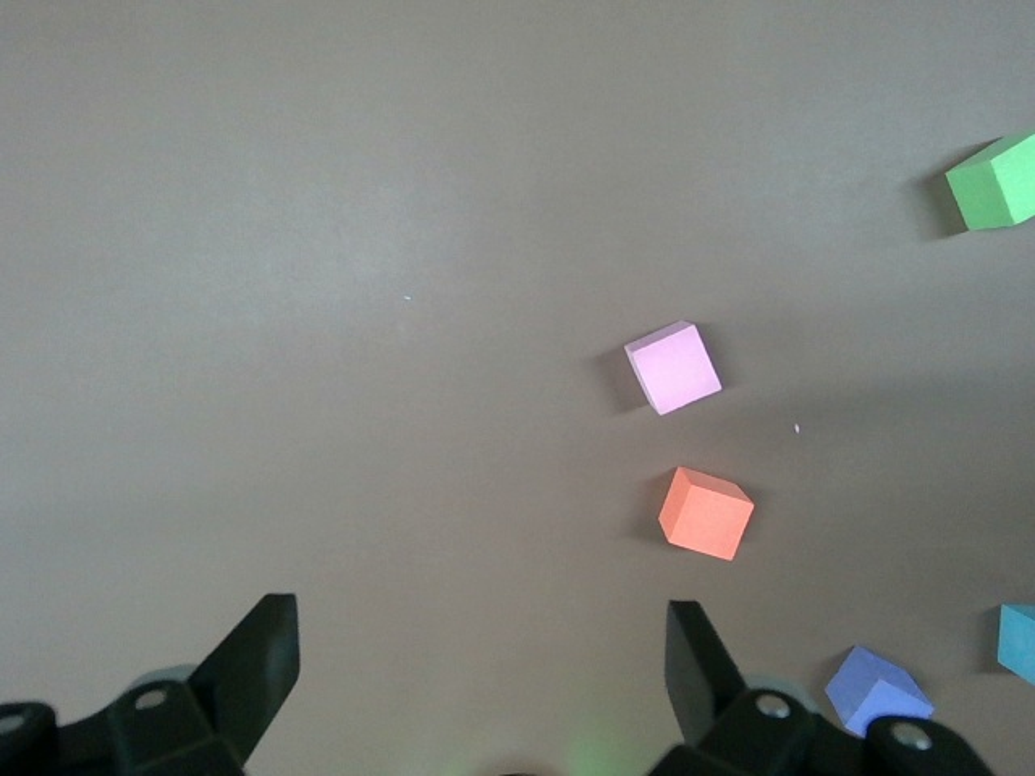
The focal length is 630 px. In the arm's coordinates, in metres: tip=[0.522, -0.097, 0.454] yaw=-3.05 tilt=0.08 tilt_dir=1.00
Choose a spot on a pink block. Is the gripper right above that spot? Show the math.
Pink block: at (671, 367)
Going straight down, the gripper lands at: (534, 388)
Error right in the picture ≈ 0.123 m
Error up in the picture ≈ 0.024 m
Picture right, in the arm's axes = (cos(yaw), sin(yaw)) = (cos(-3.05), sin(-3.05)) = (-0.996, -0.091)
Picture up, in the arm's axes = (-sin(yaw), cos(yaw)) = (0.091, -0.996)
Move = error right × picture right + error up × picture up = 0.123 × (-0.996, -0.091) + 0.024 × (0.091, -0.996) = (-0.120, -0.035) m
Target = tip + move = (0.522, -0.097) + (-0.120, -0.035) = (0.402, -0.132) m
Distance to move = √((-0.120)² + (-0.035)²) = 0.125 m
Lined up (within 0.02 m)? 0.125 ≥ 0.02, so no
